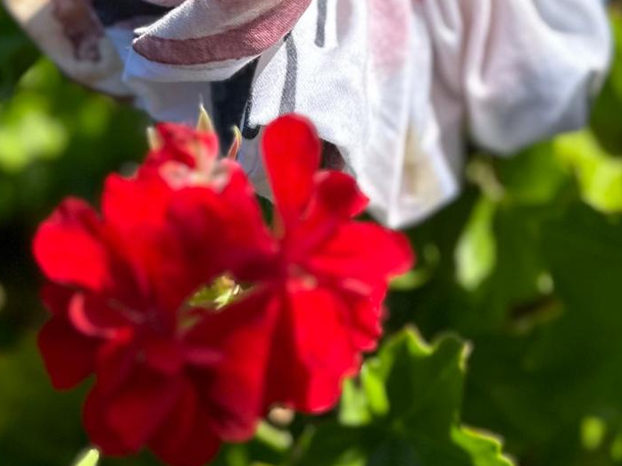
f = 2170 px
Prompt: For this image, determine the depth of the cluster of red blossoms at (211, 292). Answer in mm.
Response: 326 mm

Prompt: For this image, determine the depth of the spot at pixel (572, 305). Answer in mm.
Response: 396 mm

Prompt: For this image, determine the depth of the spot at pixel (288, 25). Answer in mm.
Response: 340 mm

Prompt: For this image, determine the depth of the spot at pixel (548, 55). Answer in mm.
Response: 370 mm

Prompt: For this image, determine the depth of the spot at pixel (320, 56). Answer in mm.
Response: 348 mm

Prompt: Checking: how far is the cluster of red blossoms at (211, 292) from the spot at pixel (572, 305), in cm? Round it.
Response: 9 cm

